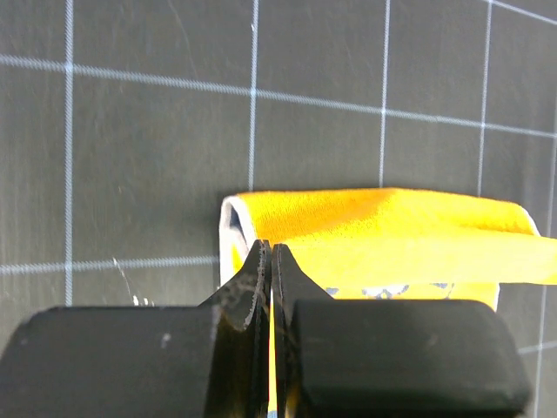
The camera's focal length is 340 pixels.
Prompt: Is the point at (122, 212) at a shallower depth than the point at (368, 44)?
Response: Yes

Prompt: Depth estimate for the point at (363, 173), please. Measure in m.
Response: ~0.256 metres

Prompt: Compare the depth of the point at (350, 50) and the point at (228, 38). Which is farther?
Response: The point at (350, 50)

